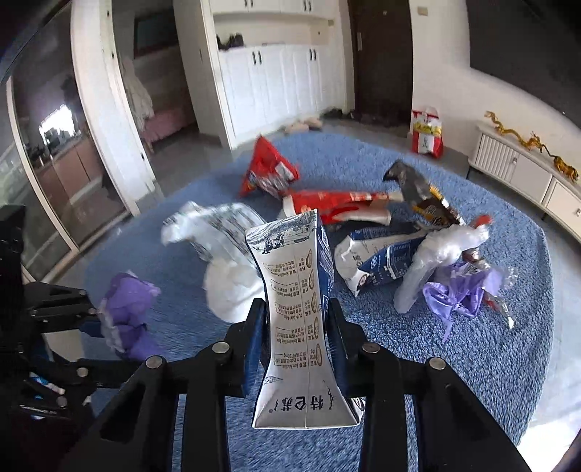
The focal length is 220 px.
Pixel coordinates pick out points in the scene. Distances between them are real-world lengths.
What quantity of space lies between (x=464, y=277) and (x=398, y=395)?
13.7cm

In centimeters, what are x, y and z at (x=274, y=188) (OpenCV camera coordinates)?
(-2.7, -7.8, 29.0)

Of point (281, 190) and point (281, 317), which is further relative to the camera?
point (281, 190)

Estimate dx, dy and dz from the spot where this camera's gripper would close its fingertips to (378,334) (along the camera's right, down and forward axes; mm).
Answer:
(65, 32, 32)

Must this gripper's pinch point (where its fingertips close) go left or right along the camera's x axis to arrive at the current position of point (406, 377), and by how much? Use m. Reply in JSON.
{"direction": "right", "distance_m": 0.037}

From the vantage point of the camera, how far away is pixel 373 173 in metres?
0.336

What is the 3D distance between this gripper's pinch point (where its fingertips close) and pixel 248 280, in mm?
50

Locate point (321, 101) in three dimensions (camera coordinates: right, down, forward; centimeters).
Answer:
(30.7, -172.7, 224.1)

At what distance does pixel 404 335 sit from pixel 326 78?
9.306ft

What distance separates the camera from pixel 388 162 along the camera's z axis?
0.359m

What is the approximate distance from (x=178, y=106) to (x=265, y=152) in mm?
3559

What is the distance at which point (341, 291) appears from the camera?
195 millimetres

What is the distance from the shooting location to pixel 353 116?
85.57 inches

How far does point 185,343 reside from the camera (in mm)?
170

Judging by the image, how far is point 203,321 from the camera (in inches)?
7.33

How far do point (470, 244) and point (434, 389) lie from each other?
141mm

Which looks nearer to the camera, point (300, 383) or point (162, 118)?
point (300, 383)

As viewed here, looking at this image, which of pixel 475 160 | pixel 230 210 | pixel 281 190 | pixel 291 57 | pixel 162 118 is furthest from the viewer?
pixel 162 118

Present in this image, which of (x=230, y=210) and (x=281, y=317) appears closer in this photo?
(x=281, y=317)

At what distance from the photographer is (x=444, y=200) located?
0.573ft

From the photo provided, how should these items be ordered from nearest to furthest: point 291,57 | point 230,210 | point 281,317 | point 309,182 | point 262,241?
point 281,317, point 262,241, point 230,210, point 309,182, point 291,57

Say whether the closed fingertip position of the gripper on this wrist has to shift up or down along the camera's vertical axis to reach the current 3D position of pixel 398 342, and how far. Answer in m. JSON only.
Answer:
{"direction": "down", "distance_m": 0.039}

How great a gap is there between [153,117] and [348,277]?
11.727 feet

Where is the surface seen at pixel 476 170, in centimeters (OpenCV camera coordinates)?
(133.2, -56.8, 117.8)

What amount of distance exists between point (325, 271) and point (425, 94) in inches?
77.71

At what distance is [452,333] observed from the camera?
0.147 m

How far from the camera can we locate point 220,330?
0.586 feet
